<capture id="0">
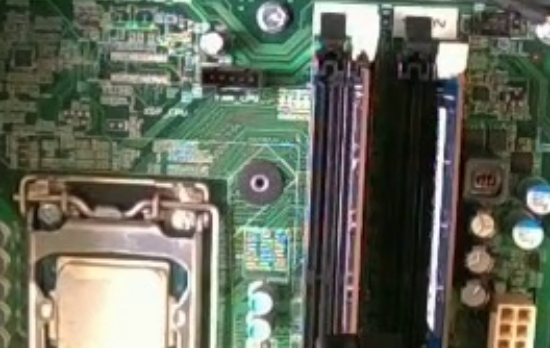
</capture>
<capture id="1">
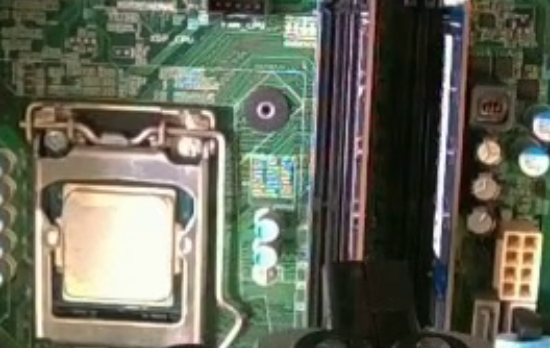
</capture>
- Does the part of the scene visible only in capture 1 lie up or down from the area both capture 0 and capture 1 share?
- down
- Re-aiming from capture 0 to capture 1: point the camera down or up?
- down
